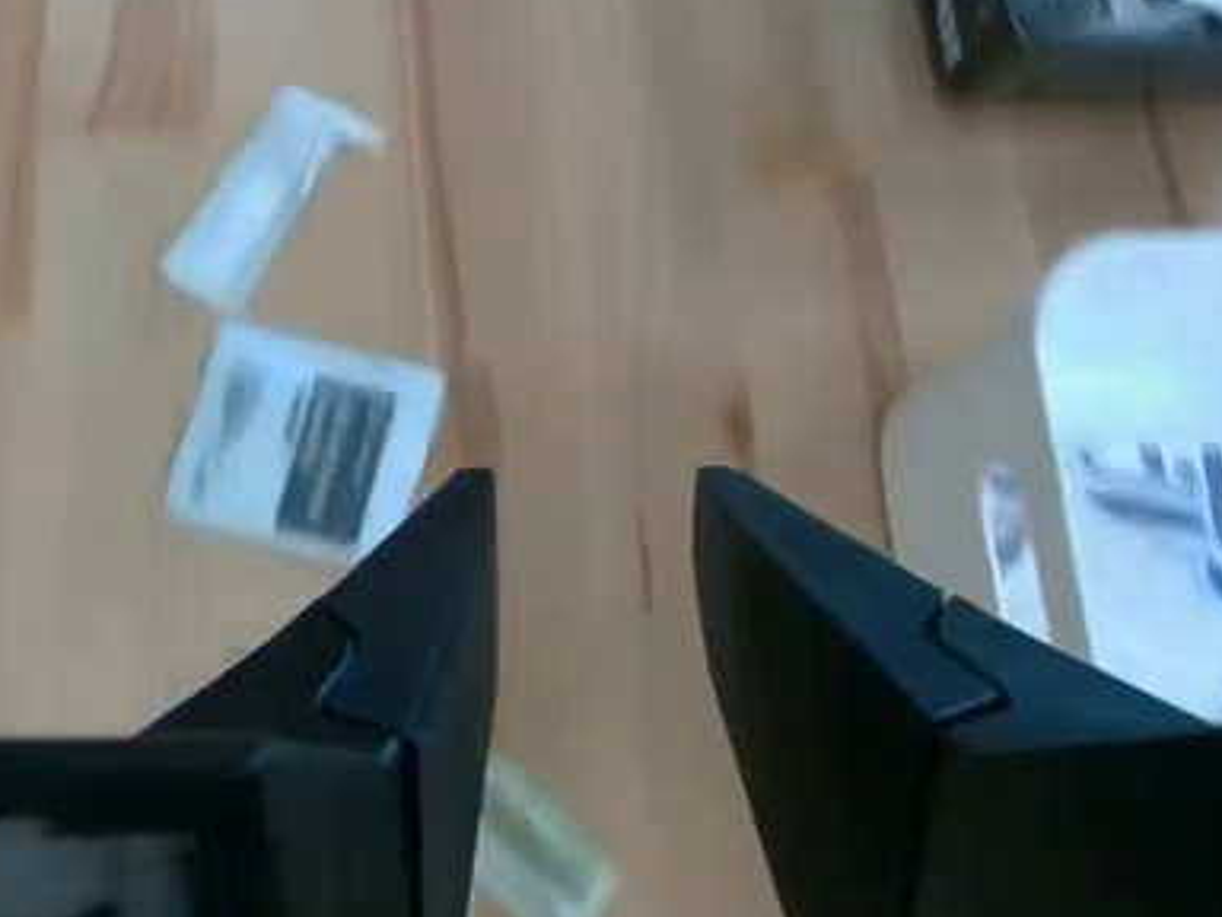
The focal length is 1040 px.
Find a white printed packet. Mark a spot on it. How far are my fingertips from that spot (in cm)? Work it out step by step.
Where the fingertips would meet: pixel (621, 523), depth ≈ 10.9 cm
White printed packet: pixel (316, 415), depth ≈ 24.8 cm
Forward = object depth − fingertip depth = 24.8 − 10.9 = 13.9 cm
Right of the fingertips ≈ -5.9 cm
Down from the fingertips ≈ -0.2 cm
Total distance = √(forward² + right² + down²) = √(13.9² + (-5.9)² + (-0.2)²) = 15.1 cm
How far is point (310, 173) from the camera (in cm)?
26.6
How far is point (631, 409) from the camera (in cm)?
25.9
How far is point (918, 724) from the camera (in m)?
0.060
